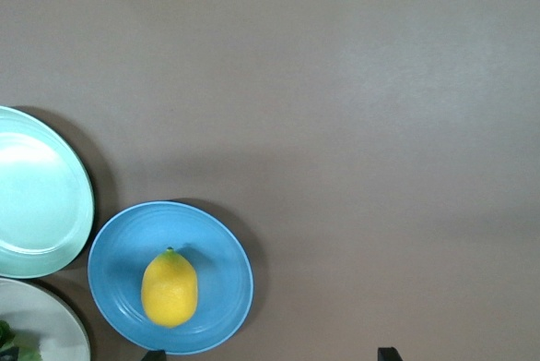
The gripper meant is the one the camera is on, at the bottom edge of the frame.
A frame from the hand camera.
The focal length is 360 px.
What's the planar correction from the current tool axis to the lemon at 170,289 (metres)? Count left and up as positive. 0.121, -0.035
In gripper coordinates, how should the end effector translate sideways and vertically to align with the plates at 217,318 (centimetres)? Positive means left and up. 8.5, -8.9
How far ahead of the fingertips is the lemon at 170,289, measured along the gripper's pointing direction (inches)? 8.4
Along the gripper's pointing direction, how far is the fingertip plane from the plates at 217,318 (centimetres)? 26.6
